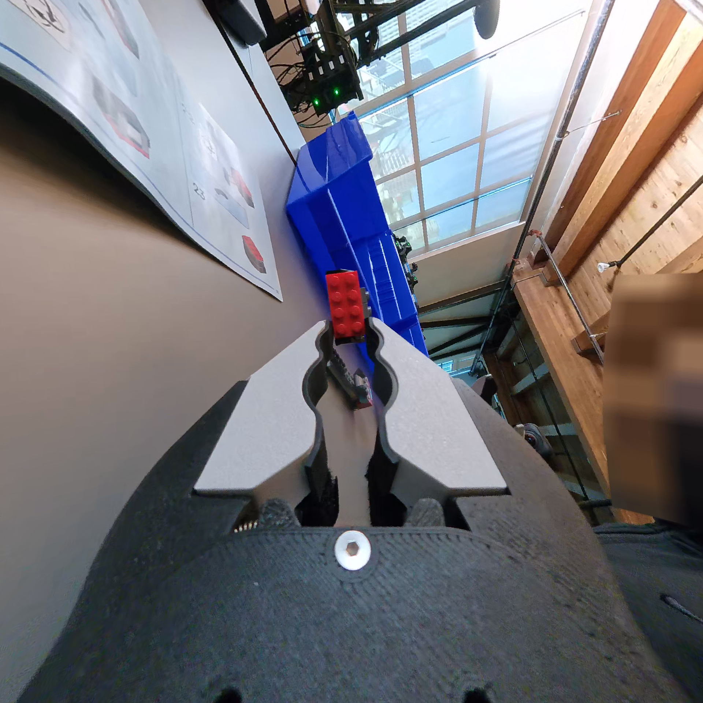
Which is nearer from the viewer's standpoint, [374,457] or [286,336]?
[286,336]

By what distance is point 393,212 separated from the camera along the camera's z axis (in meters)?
3.773

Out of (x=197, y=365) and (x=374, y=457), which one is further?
(x=374, y=457)

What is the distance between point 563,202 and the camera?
3751mm

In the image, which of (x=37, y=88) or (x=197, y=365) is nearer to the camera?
(x=37, y=88)

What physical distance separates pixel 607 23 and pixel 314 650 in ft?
11.699

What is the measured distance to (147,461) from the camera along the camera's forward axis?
9.7cm

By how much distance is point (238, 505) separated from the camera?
61 millimetres

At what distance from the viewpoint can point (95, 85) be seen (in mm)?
102

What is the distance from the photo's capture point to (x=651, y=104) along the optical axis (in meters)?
2.343

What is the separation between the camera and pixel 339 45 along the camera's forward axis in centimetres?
117.6

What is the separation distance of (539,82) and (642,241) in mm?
1894

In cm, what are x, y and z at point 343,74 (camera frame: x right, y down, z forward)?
(-3.0, -104.2, 111.1)

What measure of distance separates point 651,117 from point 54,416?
12.753 ft

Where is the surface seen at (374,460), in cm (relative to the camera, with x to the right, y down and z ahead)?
(2.7, 13.0, 35.3)

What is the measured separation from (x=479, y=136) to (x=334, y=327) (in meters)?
3.844

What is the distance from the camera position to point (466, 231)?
14.387ft
